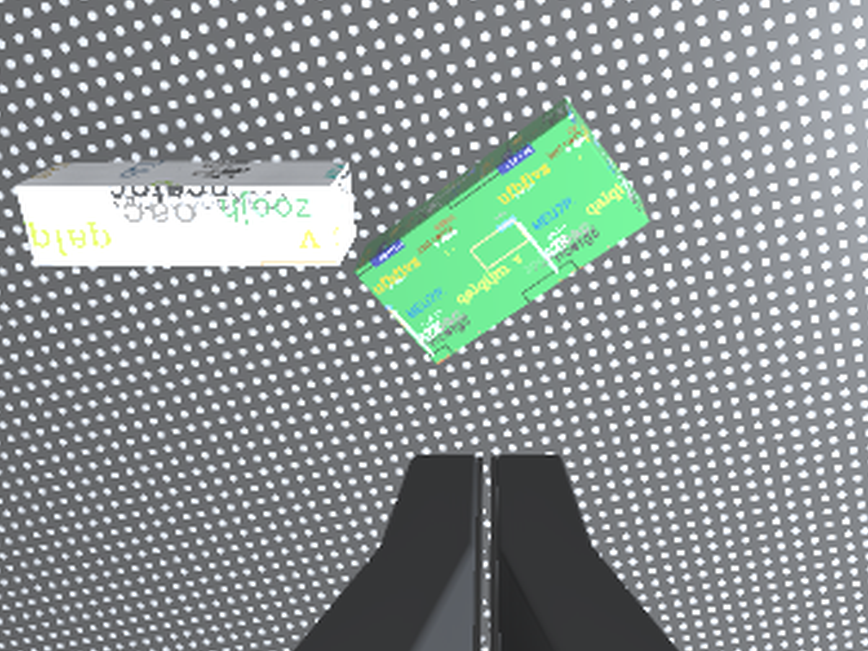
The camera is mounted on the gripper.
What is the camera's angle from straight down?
28 degrees
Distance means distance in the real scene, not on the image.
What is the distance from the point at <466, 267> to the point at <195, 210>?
5.4 in
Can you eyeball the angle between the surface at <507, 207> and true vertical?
90 degrees
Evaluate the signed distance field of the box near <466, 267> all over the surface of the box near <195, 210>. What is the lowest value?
0.3 in
